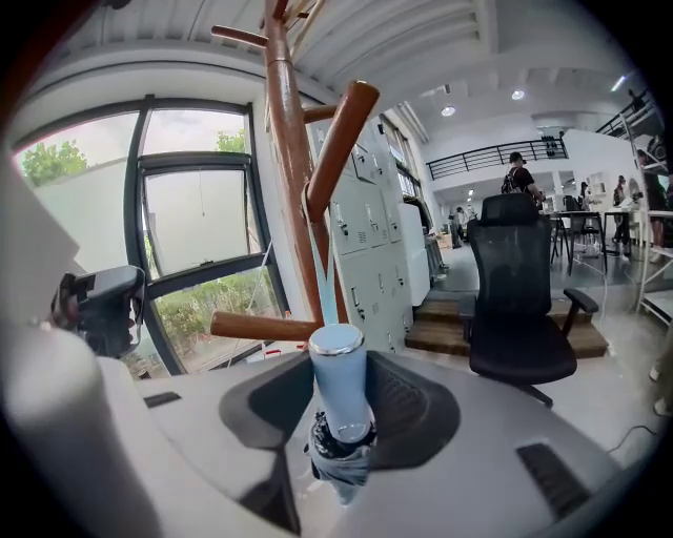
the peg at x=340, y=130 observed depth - 0.068 m
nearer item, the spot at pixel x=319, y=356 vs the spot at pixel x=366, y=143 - the spot at pixel x=319, y=356
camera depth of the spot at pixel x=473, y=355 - 0.522 m
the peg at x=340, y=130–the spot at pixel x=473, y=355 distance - 0.864 m
